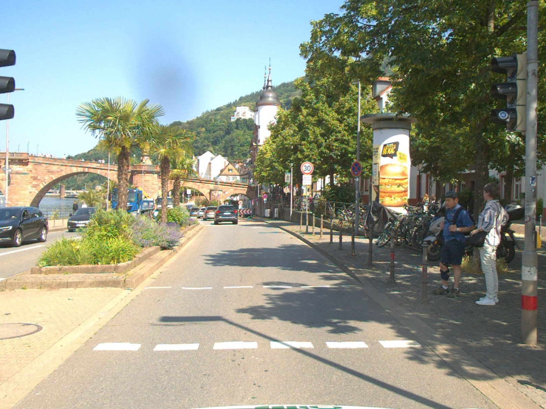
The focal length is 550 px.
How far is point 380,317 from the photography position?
7317mm

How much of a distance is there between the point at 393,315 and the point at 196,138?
57.4 feet

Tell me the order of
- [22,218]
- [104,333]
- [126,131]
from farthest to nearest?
[22,218], [126,131], [104,333]

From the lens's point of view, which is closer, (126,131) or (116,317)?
(116,317)

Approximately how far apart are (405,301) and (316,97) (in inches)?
1056

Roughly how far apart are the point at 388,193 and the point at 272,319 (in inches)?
562

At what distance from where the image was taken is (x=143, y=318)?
23.4 feet

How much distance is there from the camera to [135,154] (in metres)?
16.0

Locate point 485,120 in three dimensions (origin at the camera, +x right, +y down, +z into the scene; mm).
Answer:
(4519, -1713, 11724)

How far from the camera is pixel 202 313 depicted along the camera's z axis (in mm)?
7584

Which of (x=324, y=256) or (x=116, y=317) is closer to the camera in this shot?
(x=116, y=317)

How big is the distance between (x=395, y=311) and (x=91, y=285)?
17.7 feet

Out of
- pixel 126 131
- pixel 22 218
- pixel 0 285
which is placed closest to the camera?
pixel 0 285

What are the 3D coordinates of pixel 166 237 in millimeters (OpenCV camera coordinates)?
(-3096, 913, 15915)

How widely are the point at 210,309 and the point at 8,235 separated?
14940 mm

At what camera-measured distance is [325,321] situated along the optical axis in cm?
700

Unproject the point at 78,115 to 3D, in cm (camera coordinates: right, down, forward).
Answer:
(-531, -234, 1503)

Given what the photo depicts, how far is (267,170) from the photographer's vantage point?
57646 mm

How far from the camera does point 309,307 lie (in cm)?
786

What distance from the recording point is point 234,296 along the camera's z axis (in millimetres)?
8878

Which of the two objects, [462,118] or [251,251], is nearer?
[462,118]

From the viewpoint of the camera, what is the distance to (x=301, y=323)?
7042 mm

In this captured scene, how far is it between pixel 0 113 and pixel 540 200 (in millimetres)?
35513
